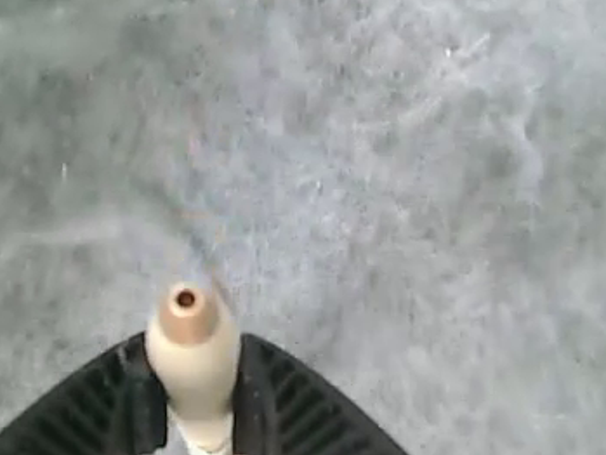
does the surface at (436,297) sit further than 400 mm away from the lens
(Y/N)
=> N
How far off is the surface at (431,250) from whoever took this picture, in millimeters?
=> ~222 mm
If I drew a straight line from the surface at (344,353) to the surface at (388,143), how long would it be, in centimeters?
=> ~6.4 cm
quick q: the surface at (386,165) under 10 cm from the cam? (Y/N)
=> N
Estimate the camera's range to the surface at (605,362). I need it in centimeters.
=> ~23.9 cm
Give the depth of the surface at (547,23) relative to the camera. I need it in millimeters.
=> ~203 mm
